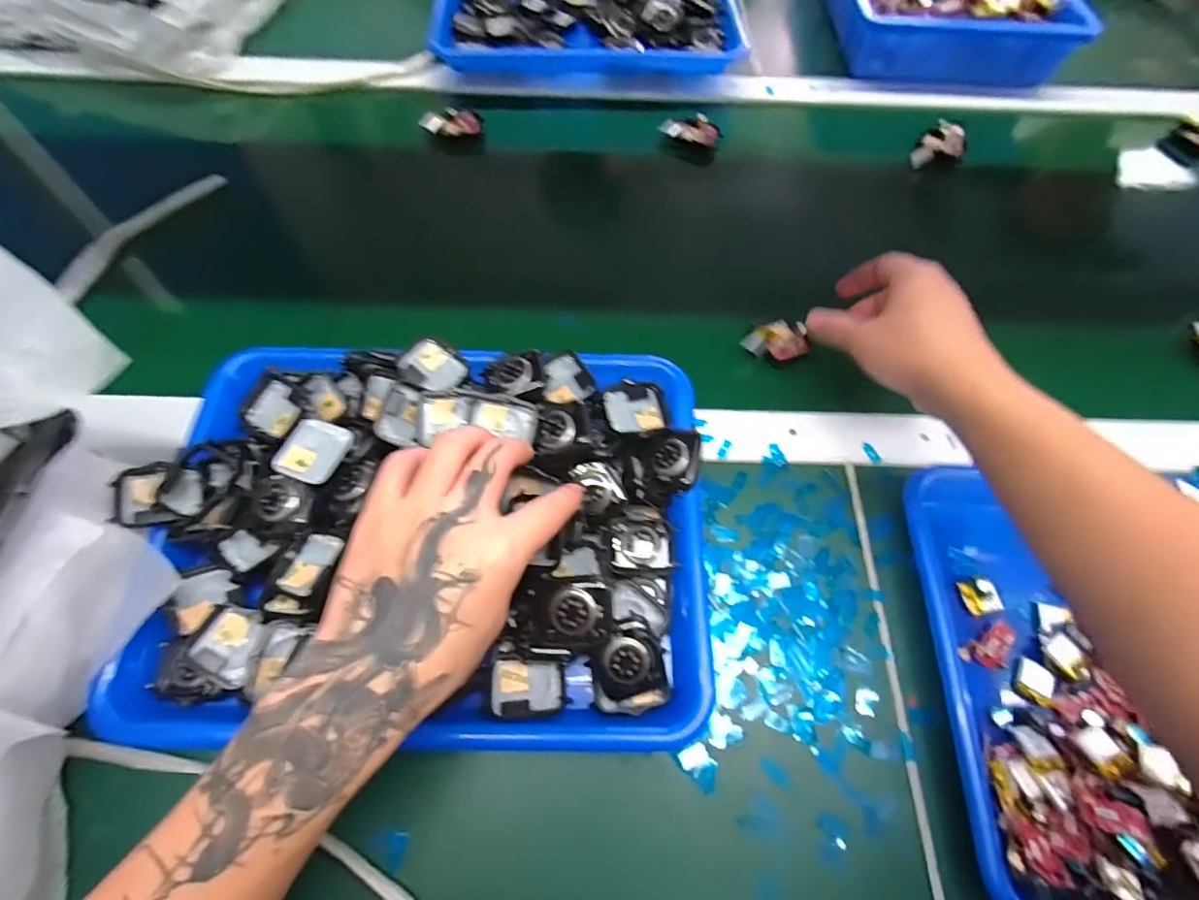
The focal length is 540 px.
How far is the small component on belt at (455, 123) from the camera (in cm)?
54.0
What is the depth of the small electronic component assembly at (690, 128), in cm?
54.7
